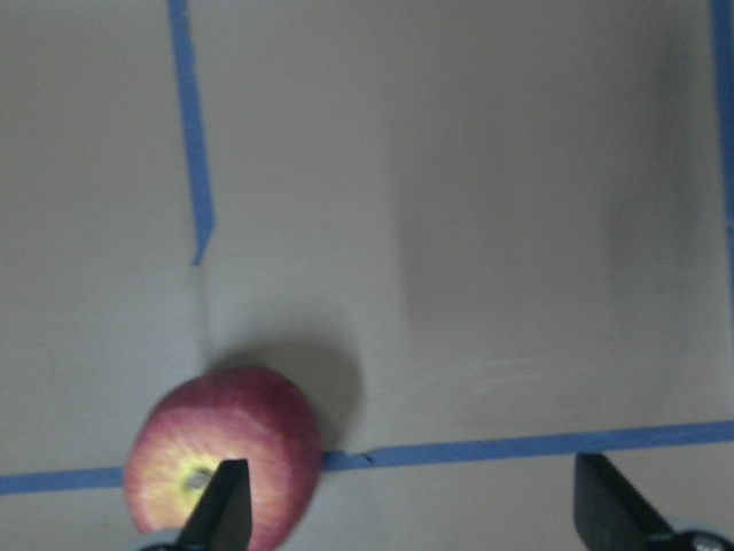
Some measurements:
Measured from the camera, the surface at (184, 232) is 9.9 in away.
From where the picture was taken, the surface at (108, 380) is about 10.2 in away.
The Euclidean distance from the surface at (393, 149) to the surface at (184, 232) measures 4.1 in.
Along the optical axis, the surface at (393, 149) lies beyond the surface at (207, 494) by 4.6 in.
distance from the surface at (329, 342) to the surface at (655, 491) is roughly 6.6 in
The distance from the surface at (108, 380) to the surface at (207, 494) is 6.3 in.
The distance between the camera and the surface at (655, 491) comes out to 9.8 in.
